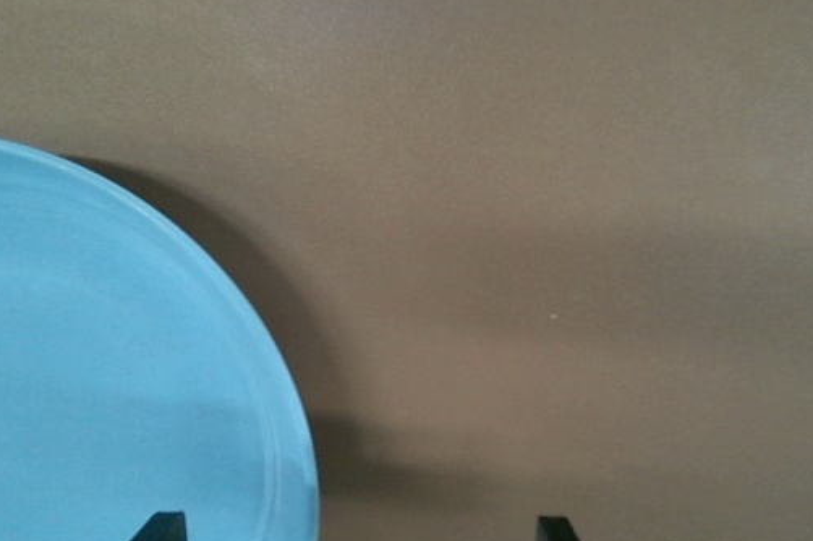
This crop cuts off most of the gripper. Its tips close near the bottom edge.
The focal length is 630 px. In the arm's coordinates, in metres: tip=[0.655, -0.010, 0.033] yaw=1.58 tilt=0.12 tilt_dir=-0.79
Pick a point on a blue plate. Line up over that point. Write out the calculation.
Blue plate: pixel (86, 383)
Spot straight below the gripper: (382, 473)
Offset right in the image ≈ -0.092 m
Offset up in the image ≈ 0.030 m
Image right, in the arm's axes = (cos(yaw), sin(yaw)) = (cos(1.58), sin(1.58)) = (-0.009, 1.000)
Image up, in the arm's axes = (-sin(yaw), cos(yaw)) = (-1.000, -0.009)
Move = offset right × image right + offset up × image up = -0.092 × (-0.009, 1.000) + 0.030 × (-1.000, -0.009) = (-0.029, -0.092) m
Goal = tip + move = (0.655, -0.010) + (-0.029, -0.092) = (0.626, -0.102) m
Length of the move = √((-0.029)² + (-0.092)²) = 0.096 m
Lined up before moving (within 0.02 m)? 0.096 ≥ 0.02, so no
